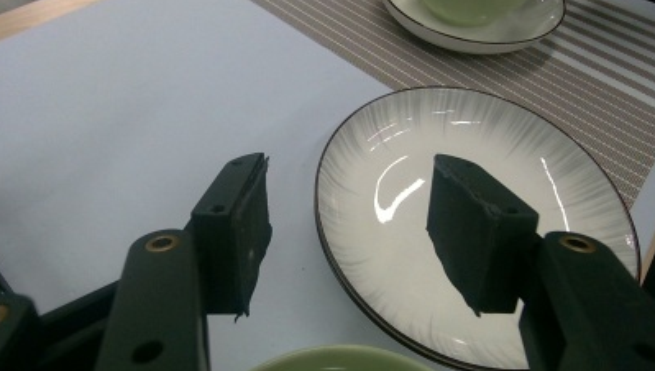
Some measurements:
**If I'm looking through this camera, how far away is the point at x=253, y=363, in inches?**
7.4

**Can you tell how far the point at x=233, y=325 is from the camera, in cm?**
19.8

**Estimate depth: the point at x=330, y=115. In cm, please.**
28.8

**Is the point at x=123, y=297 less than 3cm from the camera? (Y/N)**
N.

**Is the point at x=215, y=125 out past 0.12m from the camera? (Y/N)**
Y.

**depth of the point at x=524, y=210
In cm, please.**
7.5

